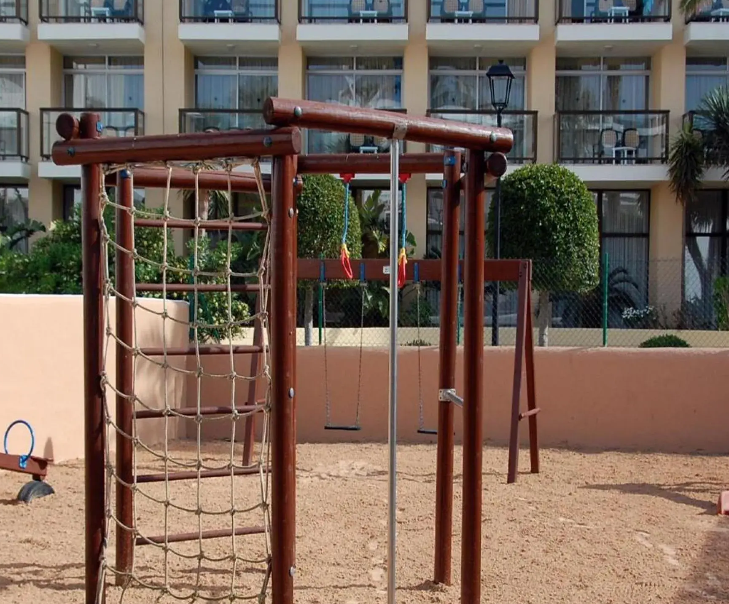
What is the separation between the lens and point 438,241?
22784mm

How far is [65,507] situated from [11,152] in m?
16.6

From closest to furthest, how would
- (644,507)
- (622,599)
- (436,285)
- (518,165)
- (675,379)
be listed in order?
(622,599)
(644,507)
(675,379)
(436,285)
(518,165)

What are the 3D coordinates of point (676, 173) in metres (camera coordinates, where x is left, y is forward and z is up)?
(-5.89, 21.06, 2.42)

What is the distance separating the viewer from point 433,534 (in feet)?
20.4

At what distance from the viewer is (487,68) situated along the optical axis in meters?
23.3

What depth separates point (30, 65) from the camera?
22305 mm

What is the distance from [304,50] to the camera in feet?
74.4

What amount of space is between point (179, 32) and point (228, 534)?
1917cm

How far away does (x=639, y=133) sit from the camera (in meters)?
21.7

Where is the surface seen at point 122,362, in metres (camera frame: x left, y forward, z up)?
(1.06, 4.74, -0.26)

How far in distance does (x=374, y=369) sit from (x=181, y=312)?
1.92m

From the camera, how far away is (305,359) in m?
10.7

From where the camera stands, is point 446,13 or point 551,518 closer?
point 551,518

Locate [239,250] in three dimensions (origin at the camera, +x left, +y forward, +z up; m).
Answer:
(2.04, 17.96, 0.84)

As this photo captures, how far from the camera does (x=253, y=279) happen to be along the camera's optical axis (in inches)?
699

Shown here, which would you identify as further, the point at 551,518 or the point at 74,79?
the point at 74,79

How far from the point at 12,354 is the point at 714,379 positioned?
6165mm

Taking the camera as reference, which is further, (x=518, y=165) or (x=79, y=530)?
(x=518, y=165)

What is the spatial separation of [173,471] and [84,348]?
1.66 meters

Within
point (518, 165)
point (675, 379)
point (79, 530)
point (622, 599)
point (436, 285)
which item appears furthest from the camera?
point (518, 165)

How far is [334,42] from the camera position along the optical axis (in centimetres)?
2216

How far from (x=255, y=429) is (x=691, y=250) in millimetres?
14432
